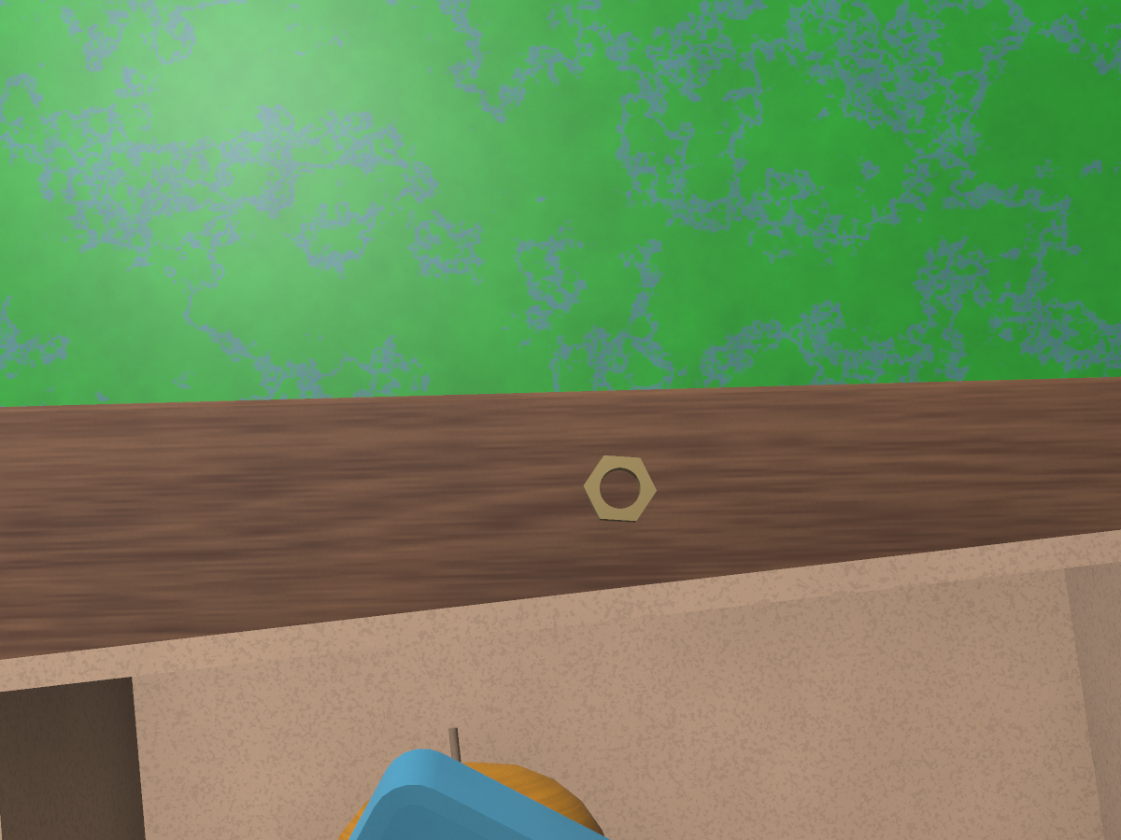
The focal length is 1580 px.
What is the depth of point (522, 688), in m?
0.479
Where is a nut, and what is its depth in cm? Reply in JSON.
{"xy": [631, 468], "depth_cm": 47.9}
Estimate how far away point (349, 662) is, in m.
0.480
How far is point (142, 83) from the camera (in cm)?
122.3
